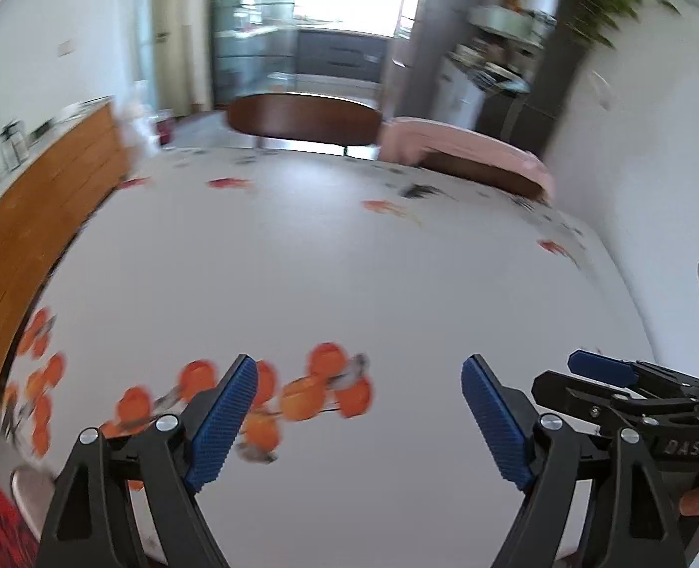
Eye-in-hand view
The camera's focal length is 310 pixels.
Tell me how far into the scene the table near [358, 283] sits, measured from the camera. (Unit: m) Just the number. 0.45
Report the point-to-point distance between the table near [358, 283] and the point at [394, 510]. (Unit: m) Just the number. 0.31
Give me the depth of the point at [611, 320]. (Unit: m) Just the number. 0.47
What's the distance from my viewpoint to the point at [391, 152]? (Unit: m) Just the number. 0.72
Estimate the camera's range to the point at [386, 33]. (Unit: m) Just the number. 2.73
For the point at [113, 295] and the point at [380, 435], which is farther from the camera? point at [113, 295]
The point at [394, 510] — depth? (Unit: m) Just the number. 0.26
